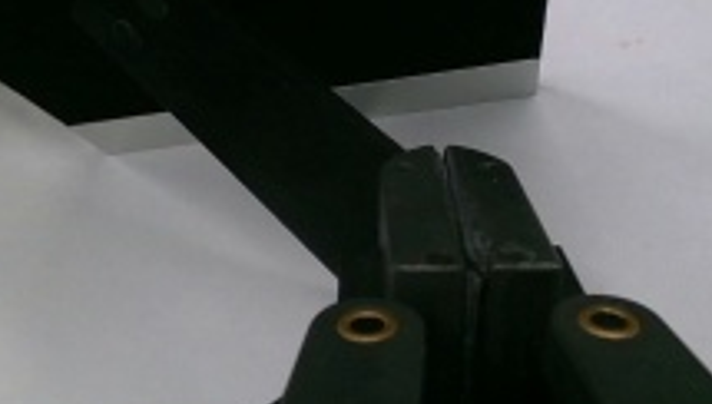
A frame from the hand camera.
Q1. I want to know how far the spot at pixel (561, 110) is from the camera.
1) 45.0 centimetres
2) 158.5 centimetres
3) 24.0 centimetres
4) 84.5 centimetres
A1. 3)

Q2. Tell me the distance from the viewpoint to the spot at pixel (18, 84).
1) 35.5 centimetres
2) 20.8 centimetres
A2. 2)

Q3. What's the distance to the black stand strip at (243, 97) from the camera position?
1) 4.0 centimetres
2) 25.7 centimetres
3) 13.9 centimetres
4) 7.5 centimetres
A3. 3)

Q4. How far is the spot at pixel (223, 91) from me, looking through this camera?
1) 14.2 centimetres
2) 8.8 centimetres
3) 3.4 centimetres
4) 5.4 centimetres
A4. 1)

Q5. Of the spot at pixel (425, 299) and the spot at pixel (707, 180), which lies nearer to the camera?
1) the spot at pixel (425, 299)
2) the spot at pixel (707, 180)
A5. 1)

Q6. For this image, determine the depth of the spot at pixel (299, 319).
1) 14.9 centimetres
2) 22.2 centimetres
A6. 2)

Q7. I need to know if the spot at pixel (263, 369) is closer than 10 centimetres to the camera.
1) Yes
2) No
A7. 2)

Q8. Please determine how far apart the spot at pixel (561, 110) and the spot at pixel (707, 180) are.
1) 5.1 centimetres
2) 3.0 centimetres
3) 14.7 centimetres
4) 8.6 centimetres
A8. 1)

